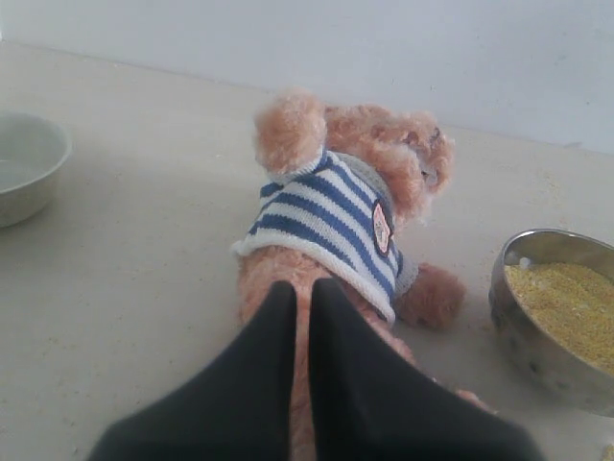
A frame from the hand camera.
Q1. Give the depth of the millet located at (565, 299) relative to the camera. Roughly is fine.
A1. 33 centimetres

Q2. Checking: how far is the pale bowl located at (24, 168) from my camera right now? Roughly is fine.
A2. 42 centimetres

Q3. Tell me: the spot at (436, 319) or the spot at (337, 191), which is nearer the camera?
A3. The spot at (337, 191)

Q4. Guess how far the spot at (516, 242) is from the lens. Roughly is fine.
A4. 35 centimetres

Q5. When you look at this photo, can you tell me which of the two, the spot at (404, 160) or the spot at (318, 60), is positioned farther away from the camera that took it?
A5. The spot at (318, 60)

Q6. Please tell me the depth of the spot at (345, 112) as seen from the camera. Roughly is fine.
A6. 35 centimetres

Q7. What's the distance to the spot at (81, 290) from the camera position? Roughly is fine.
A7. 33 centimetres

